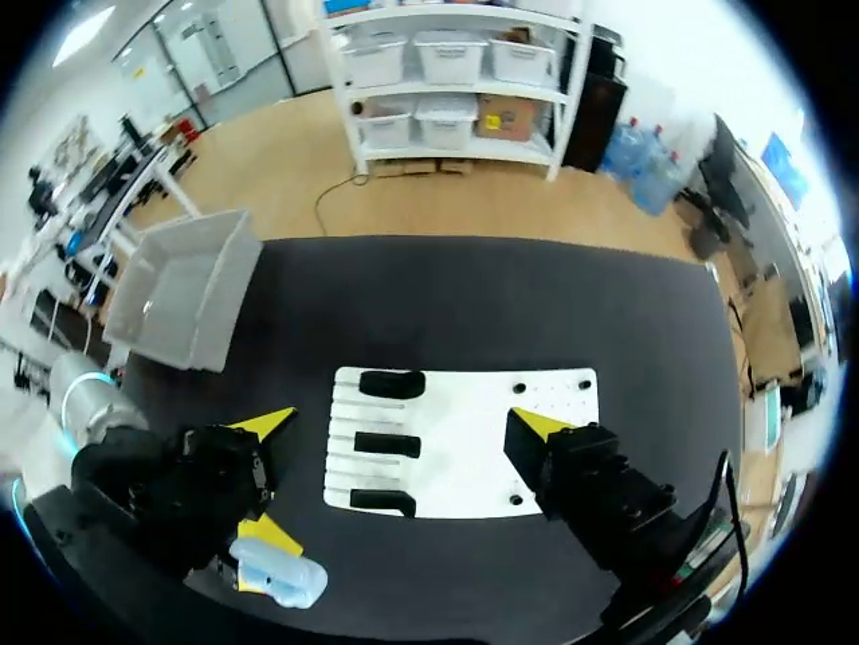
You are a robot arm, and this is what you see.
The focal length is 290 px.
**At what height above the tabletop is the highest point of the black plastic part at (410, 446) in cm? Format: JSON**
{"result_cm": 4.2}

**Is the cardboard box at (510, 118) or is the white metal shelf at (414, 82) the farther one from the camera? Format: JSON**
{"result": "cardboard box"}

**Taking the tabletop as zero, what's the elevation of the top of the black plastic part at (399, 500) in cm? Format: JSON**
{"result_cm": 3.8}

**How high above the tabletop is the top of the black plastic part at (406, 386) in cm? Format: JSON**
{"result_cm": 4.3}

